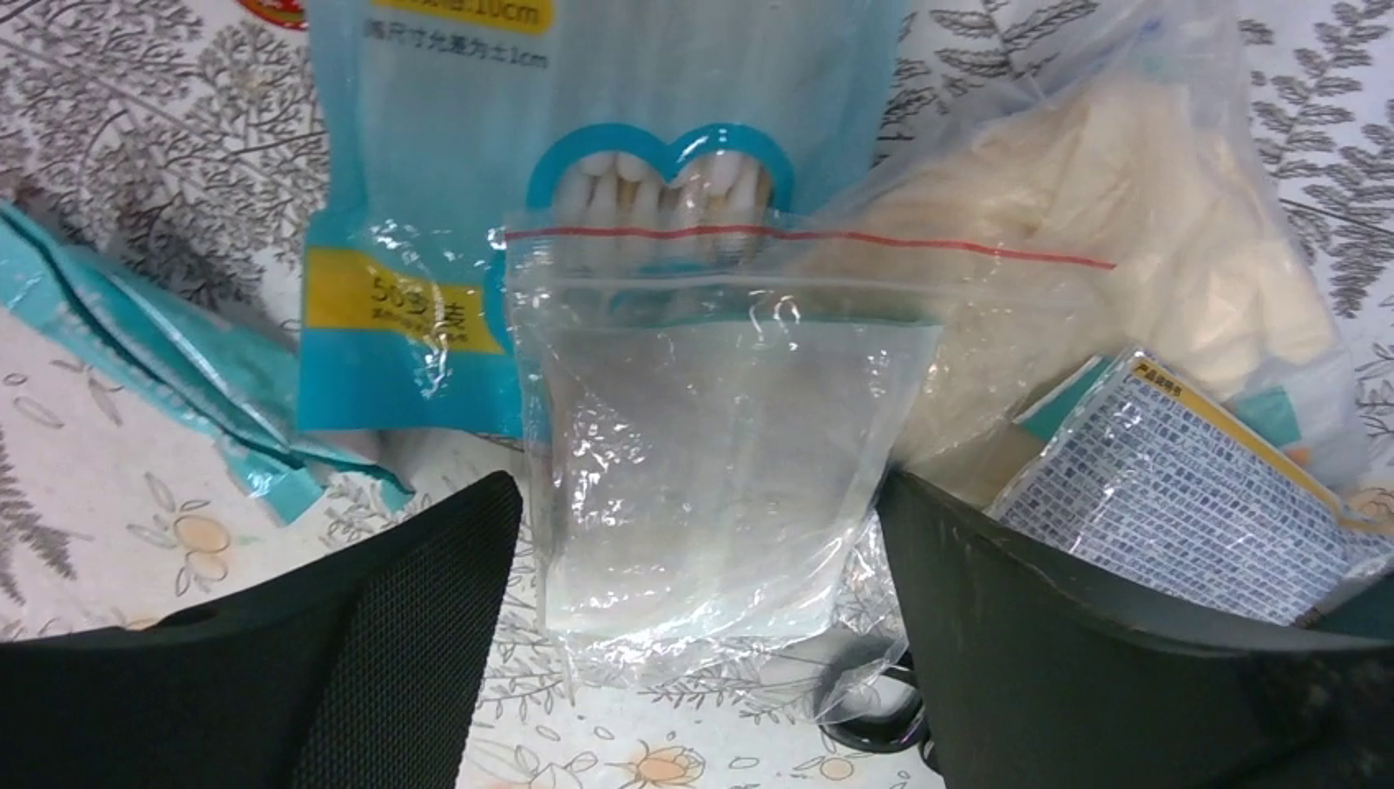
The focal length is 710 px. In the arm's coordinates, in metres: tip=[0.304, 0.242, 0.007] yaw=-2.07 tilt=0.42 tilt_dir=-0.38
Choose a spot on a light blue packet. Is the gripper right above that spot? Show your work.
Light blue packet: at (602, 110)
Where the gripper would land: (700, 490)
Gap right in the picture ≈ -0.015 m
Gap up in the picture ≈ 0.074 m
Picture right, in the arm's axes = (cos(yaw), sin(yaw)) = (cos(-2.07), sin(-2.07)) = (-0.479, -0.878)
Picture up, in the arm's axes = (-sin(yaw), cos(yaw)) = (0.878, -0.479)
Move = gap right × picture right + gap up × picture up = -0.015 × (-0.479, -0.878) + 0.074 × (0.878, -0.479) = (0.072, -0.022) m
Target = tip + move = (0.304, 0.242) + (0.072, -0.022) = (0.376, 0.220) m
Length of the move = √(0.072² + (-0.022)²) = 0.075 m
Lined up (within 0.02 m)? 0.075 ≥ 0.02, so no
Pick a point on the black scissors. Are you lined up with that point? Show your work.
Black scissors: at (893, 732)
Where the gripper would land: (700, 490)
Gap right in the picture ≈ 0.049 m
Gap up in the picture ≈ -0.076 m
Picture right, in the arm's axes = (cos(yaw), sin(yaw)) = (cos(-2.07), sin(-2.07)) = (-0.479, -0.878)
Picture up, in the arm's axes = (-sin(yaw), cos(yaw)) = (0.878, -0.479)
Move = gap right × picture right + gap up × picture up = 0.049 × (-0.479, -0.878) + (-0.076) × (0.878, -0.479) = (-0.090, -0.007) m
Target = tip + move = (0.304, 0.242) + (-0.090, -0.007) = (0.214, 0.235) m
Length of the move = √((-0.090)² + (-0.007)²) = 0.090 m
Lined up (within 0.02 m)? 0.090 ≥ 0.02, so no
